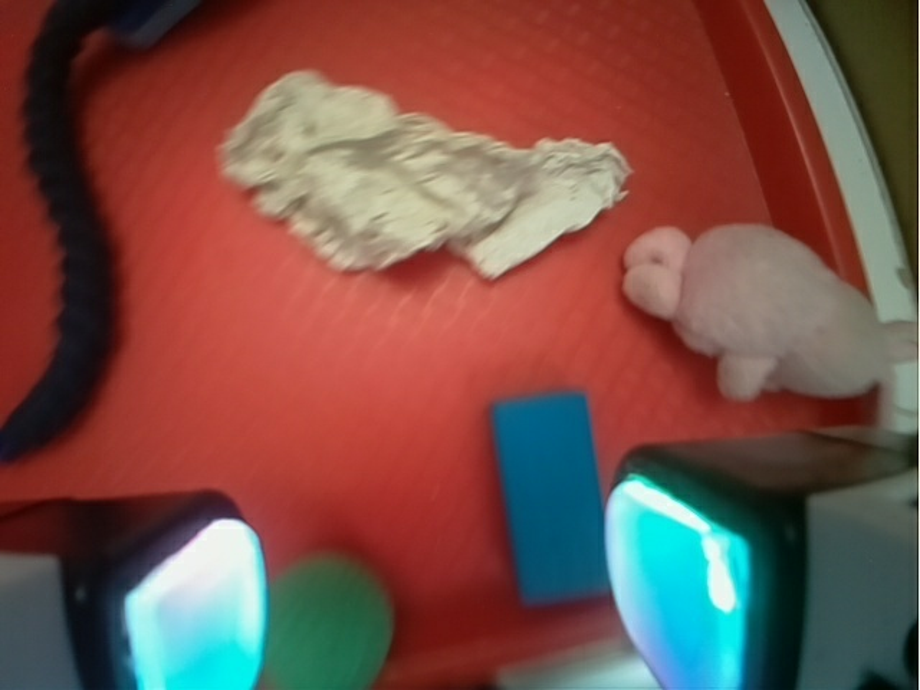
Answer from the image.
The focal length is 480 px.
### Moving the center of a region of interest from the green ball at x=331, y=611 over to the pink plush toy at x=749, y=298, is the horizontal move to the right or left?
right

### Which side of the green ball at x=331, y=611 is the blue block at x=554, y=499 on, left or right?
right

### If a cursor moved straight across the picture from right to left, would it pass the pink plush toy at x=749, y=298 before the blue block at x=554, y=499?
yes

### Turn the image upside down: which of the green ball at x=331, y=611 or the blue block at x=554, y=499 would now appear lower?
the blue block

